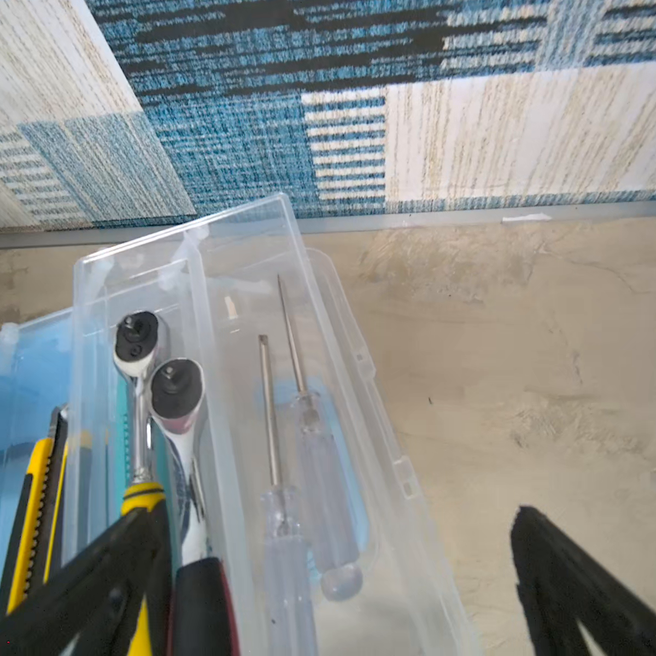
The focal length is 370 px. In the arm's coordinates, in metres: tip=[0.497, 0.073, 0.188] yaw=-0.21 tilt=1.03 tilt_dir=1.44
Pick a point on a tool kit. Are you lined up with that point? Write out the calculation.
Tool kit: pixel (198, 392)
Going straight down, the gripper lands at: (365, 555)
Gap right in the image ~ -0.067 m
Gap up in the image ~ 0.058 m
Image right, in the arm's axes = (cos(yaw), sin(yaw)) = (cos(-0.21), sin(-0.21)) = (0.978, -0.208)
Image up, in the arm's axes = (-sin(yaw), cos(yaw)) = (0.208, 0.978)
Move = gap right * image right + gap up * image up = -0.067 * (0.978, -0.208) + 0.058 * (0.208, 0.978) = (-0.053, 0.071) m
New position = tip + move = (0.497, 0.073) + (-0.053, 0.071) = (0.444, 0.144) m
Distance to move = sqrt((-0.053)**2 + 0.071**2) = 0.089 m
Lined up (within 0.02 m)? 0.089 >= 0.02, so no
